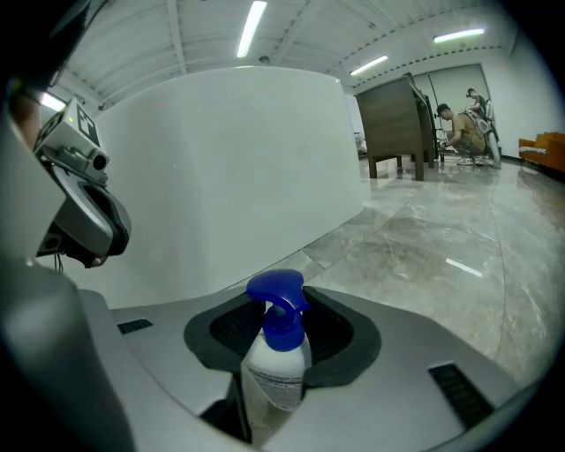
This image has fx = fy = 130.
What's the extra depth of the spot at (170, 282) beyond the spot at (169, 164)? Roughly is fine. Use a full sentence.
In this image, the spot at (170, 282) is behind the spot at (169, 164) by roughly 5 centimeters.

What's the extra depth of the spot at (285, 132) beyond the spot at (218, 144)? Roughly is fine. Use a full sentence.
In this image, the spot at (285, 132) is behind the spot at (218, 144) by roughly 6 centimeters.

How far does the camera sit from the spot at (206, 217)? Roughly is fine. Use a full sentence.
Looking through the camera, the spot at (206, 217) is about 29 centimeters away.

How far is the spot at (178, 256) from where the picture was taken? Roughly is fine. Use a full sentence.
In this image, the depth of the spot at (178, 256) is roughly 28 centimeters.

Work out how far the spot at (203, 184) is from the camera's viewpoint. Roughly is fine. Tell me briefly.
The camera depth at the spot at (203, 184) is 27 centimeters.

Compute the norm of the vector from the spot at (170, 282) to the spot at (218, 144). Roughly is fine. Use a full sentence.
In the real scene, the spot at (170, 282) and the spot at (218, 144) are separated by 38 centimeters, point to point.

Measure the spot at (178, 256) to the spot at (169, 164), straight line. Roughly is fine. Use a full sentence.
Measured point to point, the spot at (178, 256) and the spot at (169, 164) are 22 centimeters apart.

